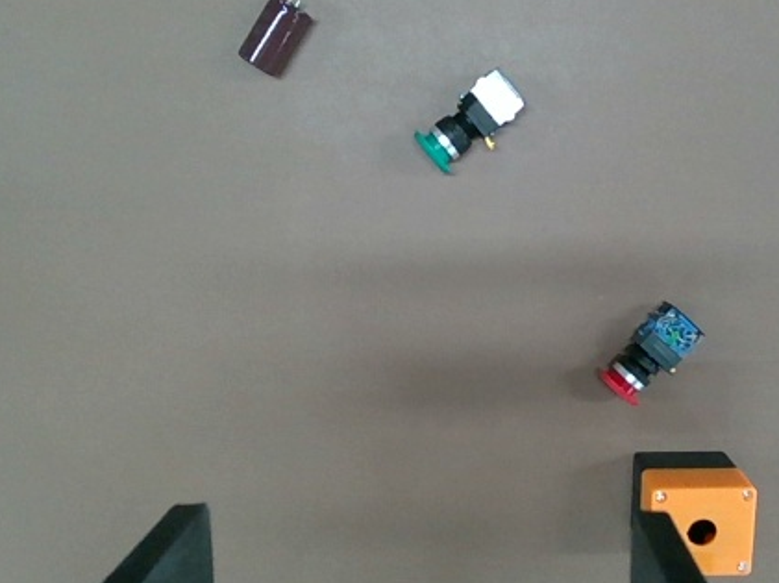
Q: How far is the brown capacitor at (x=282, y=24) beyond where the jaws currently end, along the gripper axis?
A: roughly 36.0 cm
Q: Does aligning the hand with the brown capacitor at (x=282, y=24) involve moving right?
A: no
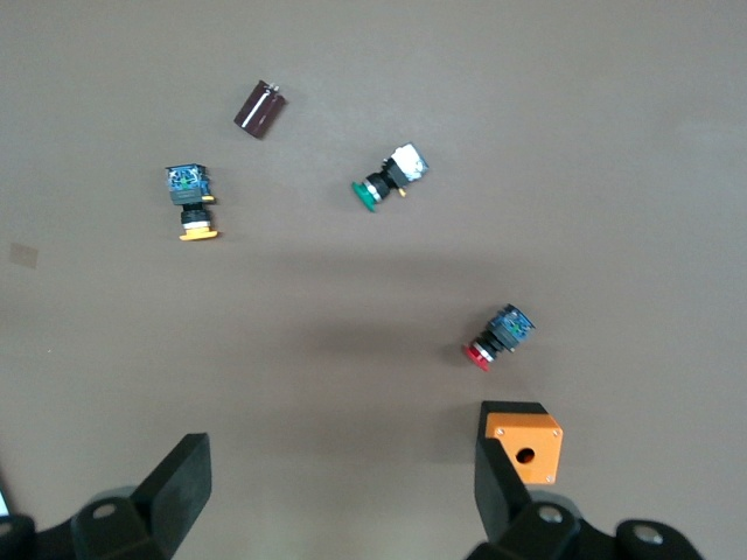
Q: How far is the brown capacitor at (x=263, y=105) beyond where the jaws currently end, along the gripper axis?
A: roughly 32.0 cm
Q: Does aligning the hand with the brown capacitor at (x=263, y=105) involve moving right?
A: no
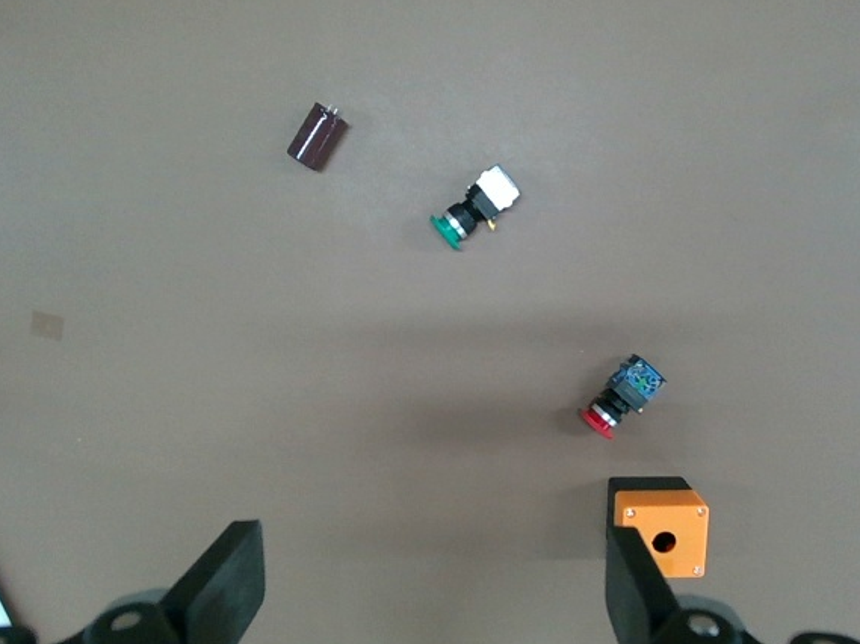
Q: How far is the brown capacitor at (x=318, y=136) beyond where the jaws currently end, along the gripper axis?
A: roughly 36.2 cm
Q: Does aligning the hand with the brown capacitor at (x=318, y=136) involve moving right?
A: no
